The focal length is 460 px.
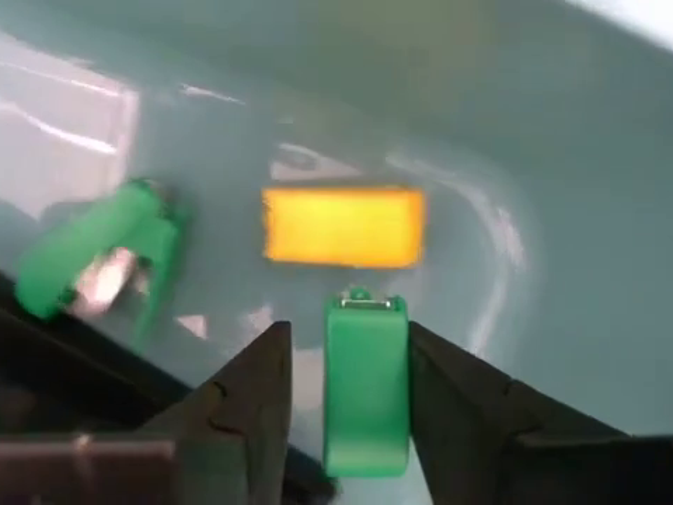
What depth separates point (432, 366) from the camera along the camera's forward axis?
0.08 metres

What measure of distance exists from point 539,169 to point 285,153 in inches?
2.99

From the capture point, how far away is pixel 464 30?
123mm

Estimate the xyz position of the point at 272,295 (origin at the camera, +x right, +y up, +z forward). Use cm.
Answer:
(-1.8, -1.2, 12.7)

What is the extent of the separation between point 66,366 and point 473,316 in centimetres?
11.6

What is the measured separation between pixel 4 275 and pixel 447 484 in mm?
110

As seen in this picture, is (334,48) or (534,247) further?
(534,247)

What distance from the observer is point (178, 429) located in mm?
58

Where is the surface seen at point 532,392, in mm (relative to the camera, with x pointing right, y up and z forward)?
(30, -22, 73)

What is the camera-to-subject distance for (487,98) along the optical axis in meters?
0.13

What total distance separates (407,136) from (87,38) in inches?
3.21

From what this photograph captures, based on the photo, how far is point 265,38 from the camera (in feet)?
0.36

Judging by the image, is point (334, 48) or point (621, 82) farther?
point (621, 82)

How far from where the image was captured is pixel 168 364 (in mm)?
124

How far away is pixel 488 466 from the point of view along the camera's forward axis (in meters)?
0.07

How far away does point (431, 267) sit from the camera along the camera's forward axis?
13.8 cm

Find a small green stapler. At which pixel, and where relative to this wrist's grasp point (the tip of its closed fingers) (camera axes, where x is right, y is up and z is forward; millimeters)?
(365,379), offset (5, -5, -19)

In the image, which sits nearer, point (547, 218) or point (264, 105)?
point (264, 105)
